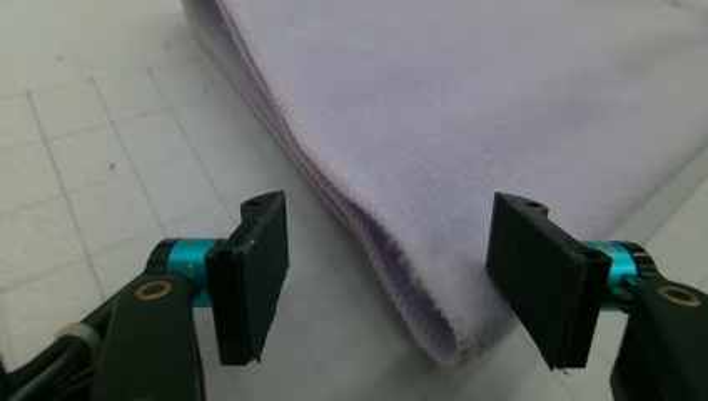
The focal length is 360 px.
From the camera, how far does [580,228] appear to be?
5.21 inches

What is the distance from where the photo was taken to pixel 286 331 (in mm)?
101

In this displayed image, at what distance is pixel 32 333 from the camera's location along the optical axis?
0.286 ft

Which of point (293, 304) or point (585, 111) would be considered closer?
point (293, 304)

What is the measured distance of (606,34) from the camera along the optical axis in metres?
0.229

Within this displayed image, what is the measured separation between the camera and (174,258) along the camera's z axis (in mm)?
71

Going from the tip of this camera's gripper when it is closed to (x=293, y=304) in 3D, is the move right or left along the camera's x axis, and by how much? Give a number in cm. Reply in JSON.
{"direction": "left", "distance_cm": 2.8}

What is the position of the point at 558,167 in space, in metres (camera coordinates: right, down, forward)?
(0.093, -0.014, 0.162)

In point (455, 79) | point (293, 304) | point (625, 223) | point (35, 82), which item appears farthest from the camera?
point (455, 79)

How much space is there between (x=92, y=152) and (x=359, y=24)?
13.5 cm

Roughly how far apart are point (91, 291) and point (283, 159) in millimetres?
70

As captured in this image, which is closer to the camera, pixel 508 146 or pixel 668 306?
pixel 668 306

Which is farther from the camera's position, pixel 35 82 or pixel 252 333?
pixel 35 82

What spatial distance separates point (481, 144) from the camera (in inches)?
6.28

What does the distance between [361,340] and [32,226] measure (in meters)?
0.098

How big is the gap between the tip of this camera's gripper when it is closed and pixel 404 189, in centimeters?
1.7

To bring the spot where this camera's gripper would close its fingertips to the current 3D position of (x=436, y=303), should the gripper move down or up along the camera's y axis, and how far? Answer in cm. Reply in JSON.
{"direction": "down", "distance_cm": 2.0}

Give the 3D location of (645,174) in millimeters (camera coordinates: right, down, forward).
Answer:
(137, -11, 168)

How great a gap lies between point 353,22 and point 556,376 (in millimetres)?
174

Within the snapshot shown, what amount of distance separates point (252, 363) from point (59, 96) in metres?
0.116

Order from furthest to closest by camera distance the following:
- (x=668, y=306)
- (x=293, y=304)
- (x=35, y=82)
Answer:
(x=35, y=82) → (x=293, y=304) → (x=668, y=306)

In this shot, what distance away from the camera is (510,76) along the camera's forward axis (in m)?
0.195

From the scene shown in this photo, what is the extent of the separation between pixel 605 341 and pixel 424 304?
2.88 inches

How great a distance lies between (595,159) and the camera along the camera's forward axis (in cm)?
17.0

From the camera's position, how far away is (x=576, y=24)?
0.745ft

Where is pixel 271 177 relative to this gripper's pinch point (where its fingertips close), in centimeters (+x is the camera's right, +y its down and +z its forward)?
(-3.9, -1.4, 1.5)

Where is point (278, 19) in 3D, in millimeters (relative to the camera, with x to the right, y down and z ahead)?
(-36, -86, 172)
